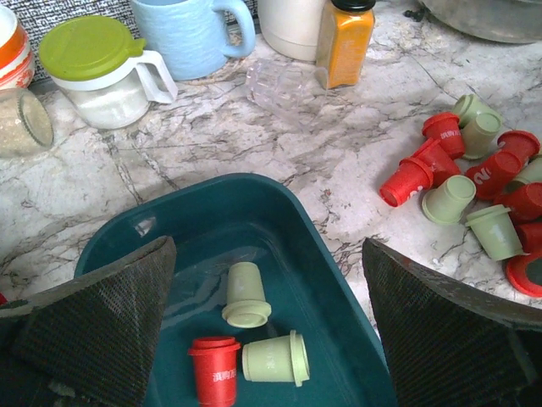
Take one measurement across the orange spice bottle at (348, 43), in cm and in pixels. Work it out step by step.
Physical size ≈ 5.8 cm
Opposite edges: (317, 39), (368, 47)
Size in the image = sqrt((368 - 317)^2 + (47 - 39)^2) = 52 px
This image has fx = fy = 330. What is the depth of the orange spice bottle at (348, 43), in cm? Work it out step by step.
Distance from the camera = focal length * physical size / size in the image = 330 * 5.8 / 52 = 36.8 cm
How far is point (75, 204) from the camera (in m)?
0.316
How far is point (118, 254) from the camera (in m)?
0.250
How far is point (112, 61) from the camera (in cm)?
29.7
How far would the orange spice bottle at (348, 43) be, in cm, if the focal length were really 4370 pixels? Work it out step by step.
Distance from the camera = focal length * physical size / size in the image = 4370 * 5.8 / 52 = 487.4 cm
